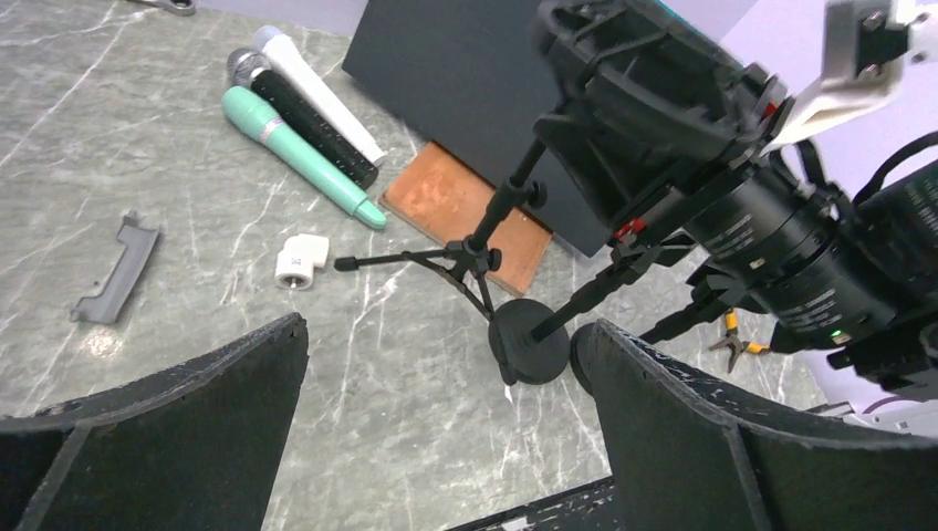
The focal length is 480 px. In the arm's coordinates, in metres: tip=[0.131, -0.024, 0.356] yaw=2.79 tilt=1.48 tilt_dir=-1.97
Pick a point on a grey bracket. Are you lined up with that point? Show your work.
Grey bracket: pixel (95, 309)
Going straight down, the gripper lands at: (292, 487)
Error right in the picture ≈ -0.194 m
Error up in the picture ≈ 0.128 m
Picture right, in the arm's axes = (cos(yaw), sin(yaw)) = (cos(2.79), sin(2.79)) = (-0.939, 0.344)
Picture up, in the arm's axes = (-sin(yaw), cos(yaw)) = (-0.344, -0.939)
Move = error right · picture right + error up · picture up = -0.194 · (-0.939, 0.344) + 0.128 · (-0.344, -0.939) = (0.138, -0.187) m
Target = tip + move = (0.131, -0.024) + (0.138, -0.187) = (0.269, -0.211) m
Distance to move = √(0.138² + (-0.187)²) = 0.232 m
Lined up (within 0.02 m)? 0.232 ≥ 0.02, so no
